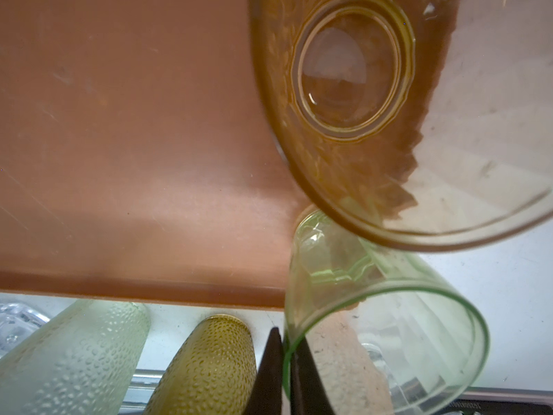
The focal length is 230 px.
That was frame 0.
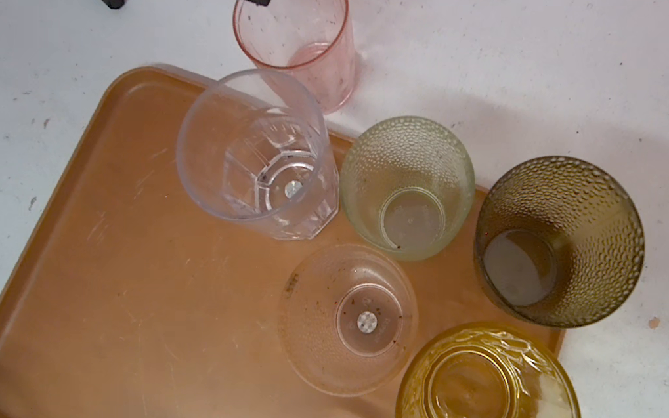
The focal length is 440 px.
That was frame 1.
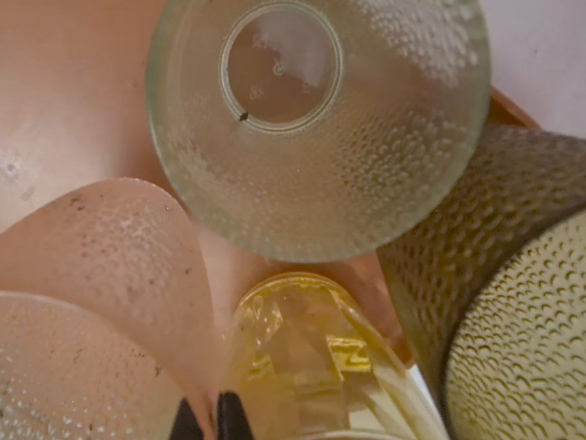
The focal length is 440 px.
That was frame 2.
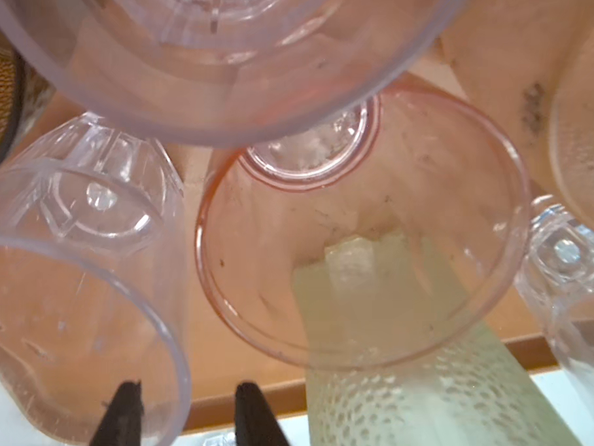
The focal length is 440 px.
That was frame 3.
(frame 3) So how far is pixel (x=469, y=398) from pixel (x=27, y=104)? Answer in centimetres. approx. 13.1 centimeters
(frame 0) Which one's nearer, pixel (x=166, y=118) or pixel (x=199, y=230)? pixel (x=166, y=118)
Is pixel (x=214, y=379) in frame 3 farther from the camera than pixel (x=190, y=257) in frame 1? no
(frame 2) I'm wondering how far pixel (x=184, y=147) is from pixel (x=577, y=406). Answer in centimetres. approx. 12.3 centimeters
